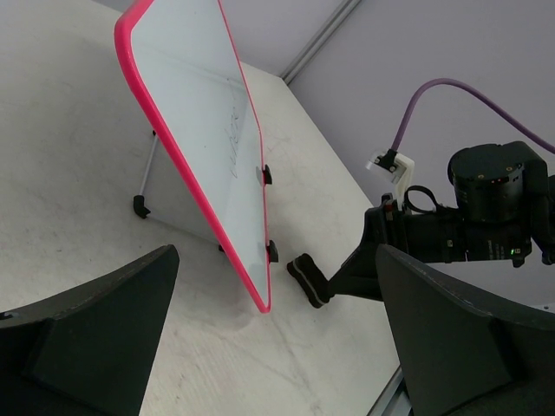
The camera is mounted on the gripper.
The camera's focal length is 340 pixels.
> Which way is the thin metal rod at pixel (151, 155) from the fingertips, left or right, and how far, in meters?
Left 0.154 m.
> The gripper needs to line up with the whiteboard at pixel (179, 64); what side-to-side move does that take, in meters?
Left 0.068 m.
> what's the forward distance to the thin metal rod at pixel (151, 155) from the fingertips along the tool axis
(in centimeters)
23.4 cm.
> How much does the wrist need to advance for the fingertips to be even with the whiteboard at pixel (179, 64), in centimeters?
14.9 cm.
